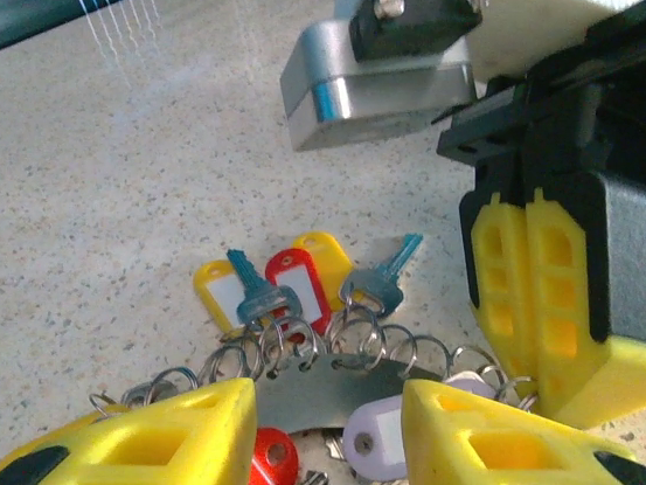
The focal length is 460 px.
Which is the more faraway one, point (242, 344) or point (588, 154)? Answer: point (242, 344)
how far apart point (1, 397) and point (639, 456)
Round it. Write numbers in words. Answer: twenty-two centimetres
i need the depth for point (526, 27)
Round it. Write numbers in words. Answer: eleven centimetres
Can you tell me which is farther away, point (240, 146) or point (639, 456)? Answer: point (240, 146)
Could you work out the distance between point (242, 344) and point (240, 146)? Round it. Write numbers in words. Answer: fifteen centimetres
